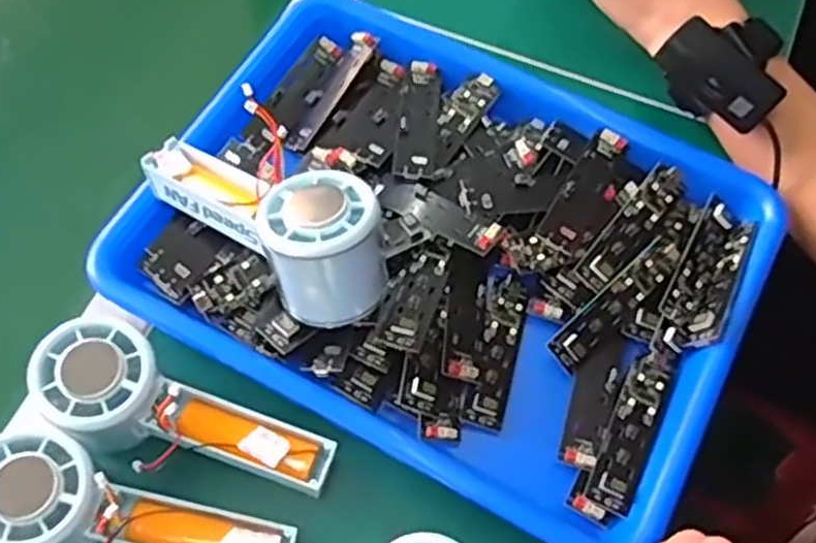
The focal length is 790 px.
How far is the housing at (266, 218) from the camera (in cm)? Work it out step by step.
Endpoints: (170, 140), (363, 319)
Physical span ≈ 13.8 cm
Apparent span = sqrt((363 - 170)^2 + (319 - 140)^2) = 263 px
Depth = focal length * physical span / apparent span = 790 * 13.8 / 263 = 41.5 cm
